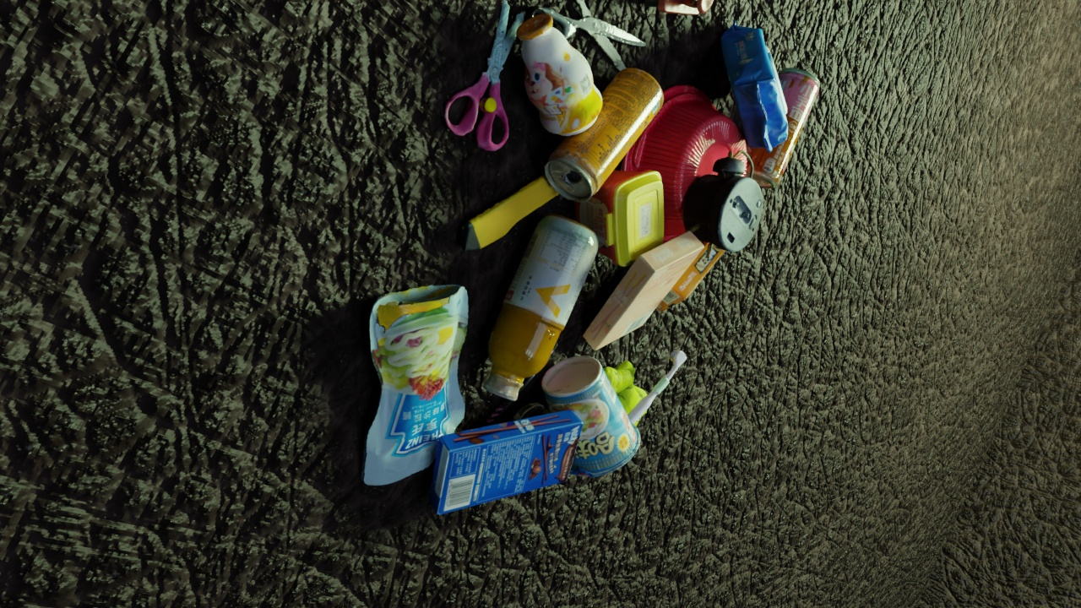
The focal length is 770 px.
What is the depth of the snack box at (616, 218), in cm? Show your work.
Opposite edges: (620, 170), (620, 266)
Actual span ≈ 10.1 cm
Span in pixels = 266 - 170 = 96 px
Distance = focal length × actual span / span in pixels = 770 × 10.1 / 96 = 81.0 cm
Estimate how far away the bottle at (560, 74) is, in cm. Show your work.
Opposite edges: (528, 18), (584, 131)
Actual span ≈ 11.7 cm
Span in pixels = √((584 - 528)² + (131 - 18)²) = 126 px
Distance = focal length × actual span / span in pixels = 770 × 11.7 / 126 = 71.5 cm
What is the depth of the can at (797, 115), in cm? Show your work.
Opposite edges: (804, 71), (757, 182)
Actual span ≈ 15.7 cm
Span in pixels = √((804 - 757)² + (182 - 71)²) = 121 px
Distance = focal length × actual span / span in pixels = 770 × 15.7 / 121 = 99.9 cm
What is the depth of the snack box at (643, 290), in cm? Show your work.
Opposite edges: (688, 231), (593, 349)
Actual span ≈ 16.8 cm
Span in pixels = √((688 - 593)² + (349 - 231)²) = 151 px
Distance = focal length × actual span / span in pixels = 770 × 16.8 / 151 = 85.7 cm
